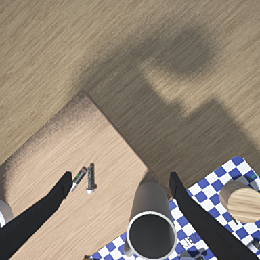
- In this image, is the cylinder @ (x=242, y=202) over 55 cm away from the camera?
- no
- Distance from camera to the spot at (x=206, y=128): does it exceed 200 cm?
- no
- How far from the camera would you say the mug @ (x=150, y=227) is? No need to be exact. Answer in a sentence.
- The range from the camera to the mug @ (x=150, y=227) is 24 cm.
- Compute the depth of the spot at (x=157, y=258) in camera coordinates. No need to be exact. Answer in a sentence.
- From the viewpoint of this photo, the spot at (x=157, y=258) is 19 cm away.
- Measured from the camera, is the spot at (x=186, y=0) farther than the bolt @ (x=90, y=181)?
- yes
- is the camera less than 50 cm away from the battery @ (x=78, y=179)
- yes
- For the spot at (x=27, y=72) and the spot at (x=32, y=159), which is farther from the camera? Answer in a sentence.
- Out of the spot at (x=27, y=72) and the spot at (x=32, y=159), the one further from the camera is the spot at (x=27, y=72).
